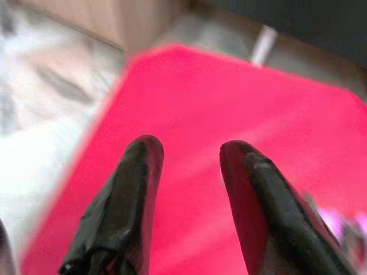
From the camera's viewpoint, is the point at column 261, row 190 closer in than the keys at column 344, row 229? yes
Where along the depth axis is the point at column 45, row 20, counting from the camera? 84.4 centimeters
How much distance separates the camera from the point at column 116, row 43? 82.1 centimeters
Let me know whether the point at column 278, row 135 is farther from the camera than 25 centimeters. no
